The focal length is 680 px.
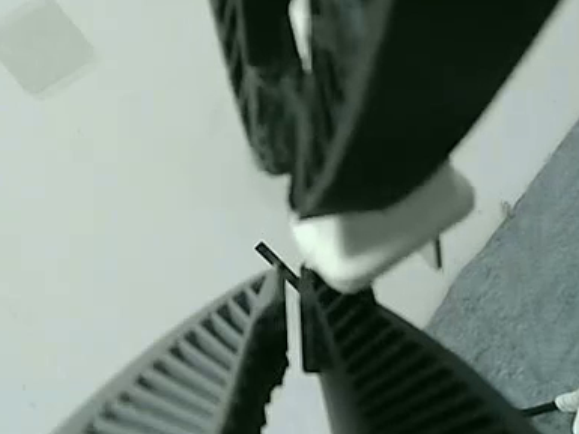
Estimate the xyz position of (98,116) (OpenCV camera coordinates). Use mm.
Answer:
(-138, -74, 505)

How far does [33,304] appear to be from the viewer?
18.92 inches

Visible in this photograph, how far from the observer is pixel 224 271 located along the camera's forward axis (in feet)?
1.712

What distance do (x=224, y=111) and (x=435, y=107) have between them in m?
0.480

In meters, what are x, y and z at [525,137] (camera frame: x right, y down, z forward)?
(0.223, -0.075, 0.620)

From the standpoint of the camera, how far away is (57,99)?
0.498 m

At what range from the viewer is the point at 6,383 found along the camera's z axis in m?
0.471

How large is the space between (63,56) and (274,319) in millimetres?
438

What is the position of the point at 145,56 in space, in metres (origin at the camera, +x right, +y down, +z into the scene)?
(-0.109, -0.122, 0.519)

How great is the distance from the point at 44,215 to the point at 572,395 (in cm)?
35.6

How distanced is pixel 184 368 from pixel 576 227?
0.459 meters

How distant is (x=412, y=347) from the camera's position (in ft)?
0.333

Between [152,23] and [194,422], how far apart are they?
0.478 metres

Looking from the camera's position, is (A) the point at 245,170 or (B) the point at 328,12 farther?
(A) the point at 245,170

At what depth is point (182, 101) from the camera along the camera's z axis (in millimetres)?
525

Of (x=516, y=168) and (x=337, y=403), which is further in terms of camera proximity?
(x=516, y=168)

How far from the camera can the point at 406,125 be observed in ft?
0.217

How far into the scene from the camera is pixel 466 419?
8.6cm

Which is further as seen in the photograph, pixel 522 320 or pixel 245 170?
pixel 245 170

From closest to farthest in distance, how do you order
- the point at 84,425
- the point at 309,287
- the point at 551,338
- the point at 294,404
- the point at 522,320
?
1. the point at 84,425
2. the point at 309,287
3. the point at 551,338
4. the point at 522,320
5. the point at 294,404

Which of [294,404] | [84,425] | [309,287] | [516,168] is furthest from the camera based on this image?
[516,168]

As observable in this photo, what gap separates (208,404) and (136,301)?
42.2 cm

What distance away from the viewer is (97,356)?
1.607 feet
